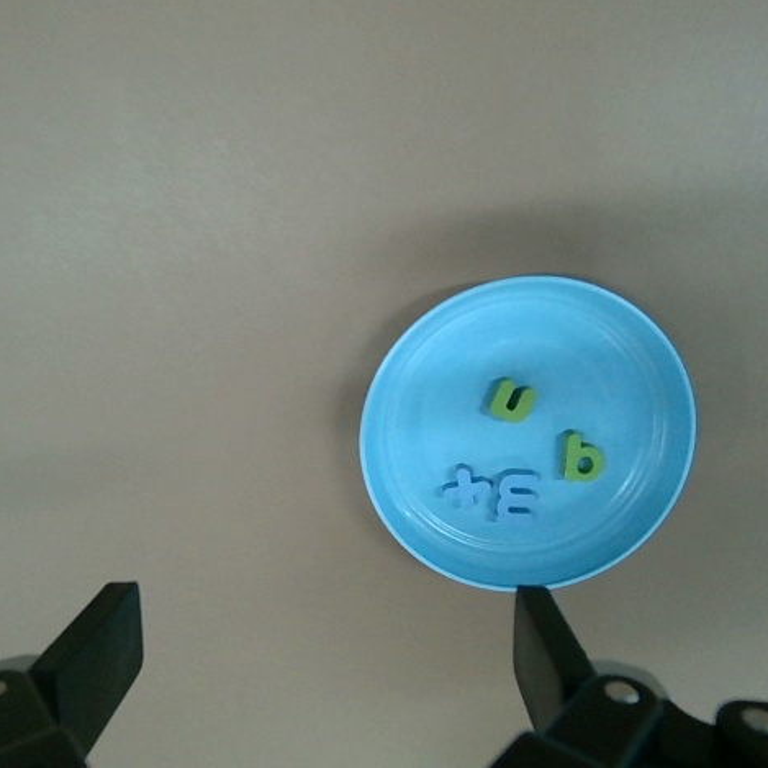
the blue plate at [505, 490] from gripper fingertips - 0.255 meters
